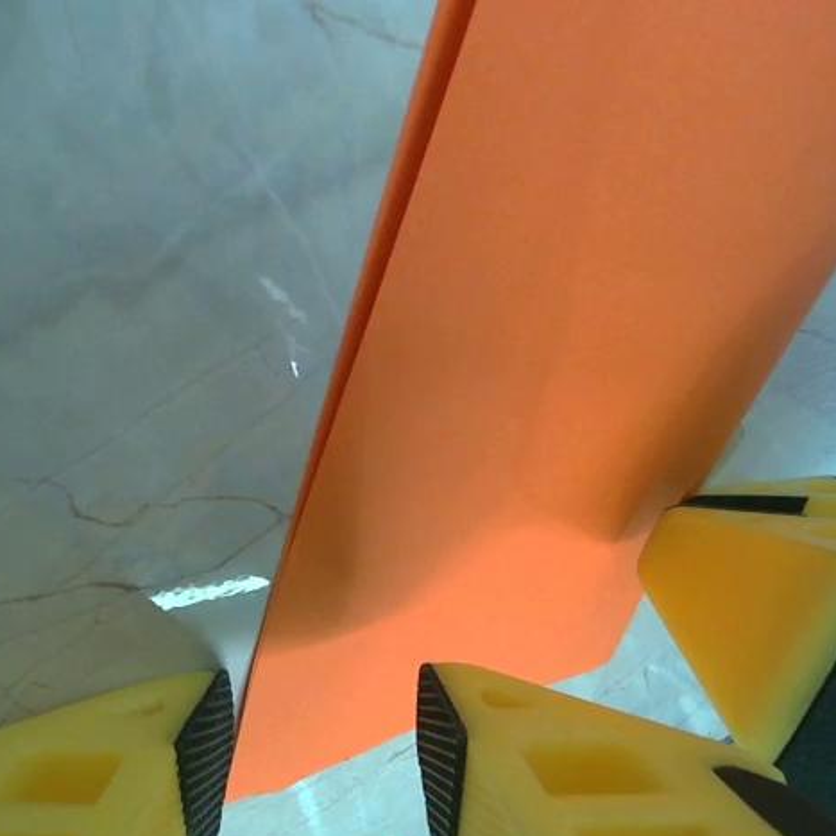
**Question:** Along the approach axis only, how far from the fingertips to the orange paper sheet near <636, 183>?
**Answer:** 21 millimetres

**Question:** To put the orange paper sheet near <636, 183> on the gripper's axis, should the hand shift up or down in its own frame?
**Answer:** up

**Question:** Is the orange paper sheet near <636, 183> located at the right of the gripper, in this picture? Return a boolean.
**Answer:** true

